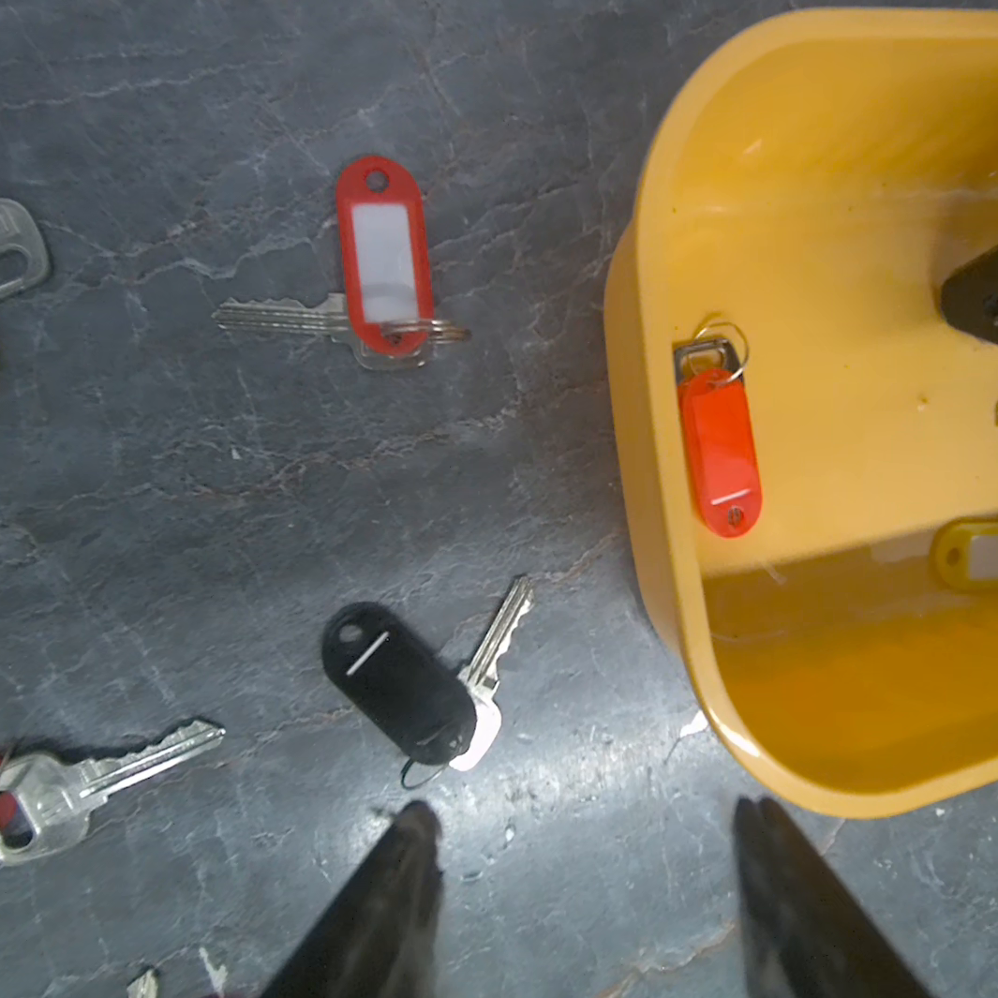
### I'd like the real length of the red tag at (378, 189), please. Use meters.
0.050m.

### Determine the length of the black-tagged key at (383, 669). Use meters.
0.050m.

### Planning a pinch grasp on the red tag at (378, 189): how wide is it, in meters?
0.022m.

